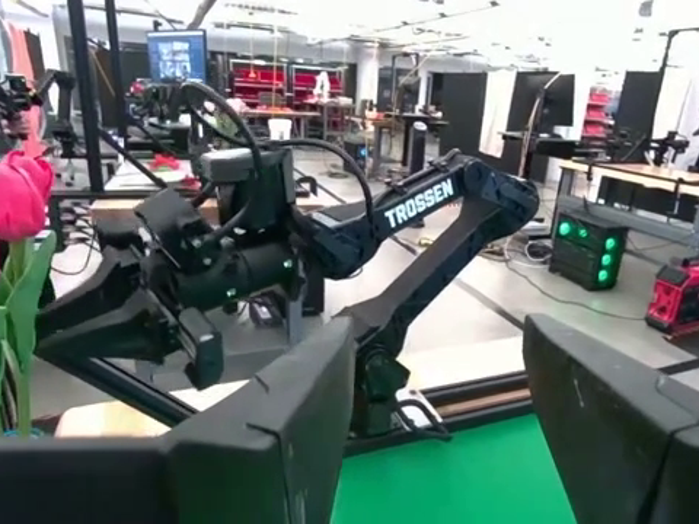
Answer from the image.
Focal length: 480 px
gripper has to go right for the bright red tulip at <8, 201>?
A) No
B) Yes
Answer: A) No
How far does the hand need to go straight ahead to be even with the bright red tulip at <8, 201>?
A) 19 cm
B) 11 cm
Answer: A) 19 cm
